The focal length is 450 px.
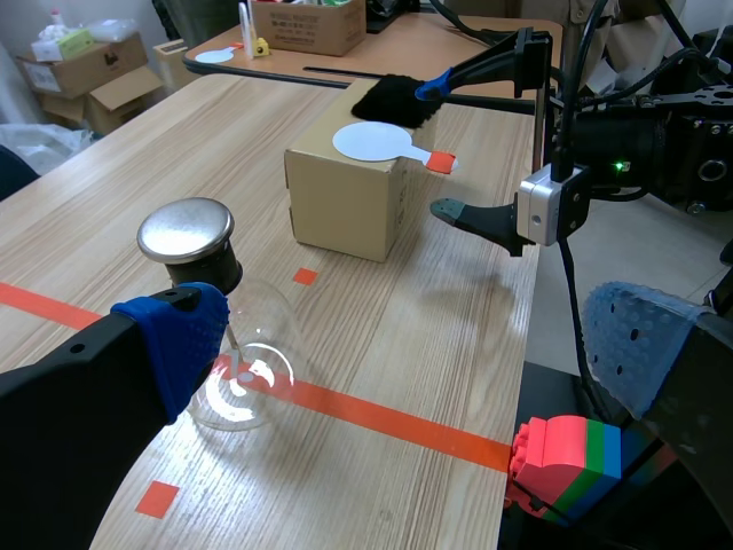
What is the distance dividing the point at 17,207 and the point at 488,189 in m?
0.539

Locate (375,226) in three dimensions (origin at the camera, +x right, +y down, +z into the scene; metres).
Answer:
(0.004, -0.052, 0.408)

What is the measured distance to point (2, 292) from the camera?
1.338 feet

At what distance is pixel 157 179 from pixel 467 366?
0.430 meters

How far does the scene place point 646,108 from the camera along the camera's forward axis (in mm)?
273

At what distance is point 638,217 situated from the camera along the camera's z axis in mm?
1791

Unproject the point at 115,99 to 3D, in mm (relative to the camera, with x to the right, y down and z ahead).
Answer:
(-1135, -824, 1976)

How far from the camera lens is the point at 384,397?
0.338 meters

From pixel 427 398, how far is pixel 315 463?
0.309ft

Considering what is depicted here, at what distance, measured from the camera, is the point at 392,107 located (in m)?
0.434

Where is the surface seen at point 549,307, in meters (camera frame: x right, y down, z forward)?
(0.550, 0.072, 1.380)

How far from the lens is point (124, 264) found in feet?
1.433

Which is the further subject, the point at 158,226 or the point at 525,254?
the point at 525,254

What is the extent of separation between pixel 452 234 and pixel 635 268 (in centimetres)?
139.3

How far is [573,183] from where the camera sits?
26.7 cm

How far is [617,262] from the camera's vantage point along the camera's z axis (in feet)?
5.261

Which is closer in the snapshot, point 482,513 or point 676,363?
point 676,363

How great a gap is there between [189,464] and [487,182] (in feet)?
1.425

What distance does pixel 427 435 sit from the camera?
315mm

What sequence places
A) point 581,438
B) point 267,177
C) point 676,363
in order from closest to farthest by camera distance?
1. point 676,363
2. point 581,438
3. point 267,177

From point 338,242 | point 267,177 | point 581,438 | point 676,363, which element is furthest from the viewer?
point 267,177

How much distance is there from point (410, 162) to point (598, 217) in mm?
1625
